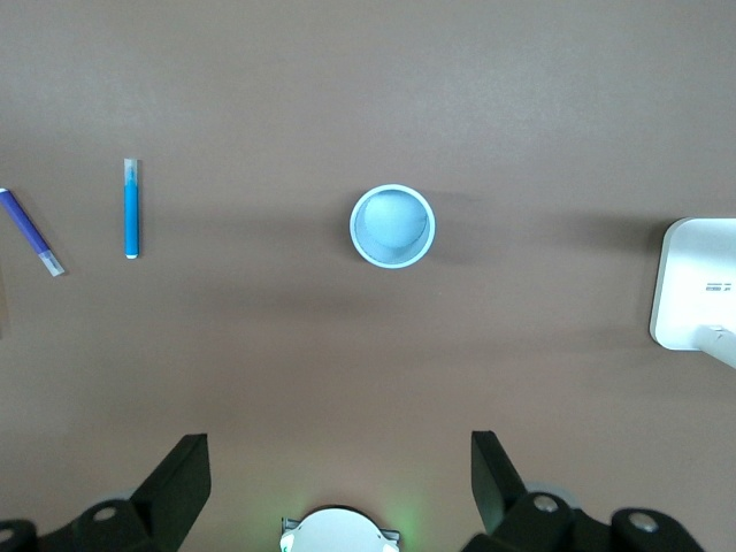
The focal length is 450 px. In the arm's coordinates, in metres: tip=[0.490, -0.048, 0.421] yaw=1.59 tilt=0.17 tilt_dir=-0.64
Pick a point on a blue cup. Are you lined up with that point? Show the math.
Blue cup: at (393, 225)
Spot straight below the gripper: (393, 242)
Gap right in the image ≈ -0.001 m
Gap up in the image ≈ 0.022 m
Image right, in the arm's axes = (cos(yaw), sin(yaw)) = (cos(1.59), sin(1.59)) = (-0.019, 1.000)
Image up, in the arm's axes = (-sin(yaw), cos(yaw)) = (-1.000, -0.019)
Move = gap right × image right + gap up × image up = -0.001 × (-0.019, 1.000) + 0.022 × (-1.000, -0.019) = (-0.022, -0.001) m
Target = tip + move = (0.490, -0.048) + (-0.022, -0.001) = (0.468, -0.049) m
Length of the move = √((-0.022)² + (-0.001)²) = 0.022 m
Lined up (within 0.02 m)? 0.022 ≥ 0.02, so no
